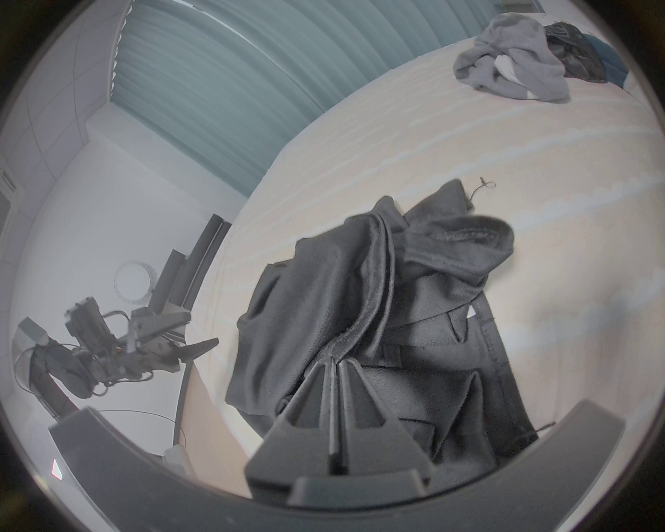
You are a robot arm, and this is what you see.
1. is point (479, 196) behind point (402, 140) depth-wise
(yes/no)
No.
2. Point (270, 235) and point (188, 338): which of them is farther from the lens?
point (188, 338)
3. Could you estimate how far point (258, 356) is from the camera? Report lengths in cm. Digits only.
12.9
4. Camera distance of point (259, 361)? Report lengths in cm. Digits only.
12.9
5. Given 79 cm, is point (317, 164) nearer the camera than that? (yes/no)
Yes.
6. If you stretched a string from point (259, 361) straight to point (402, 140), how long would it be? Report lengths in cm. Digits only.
32.3
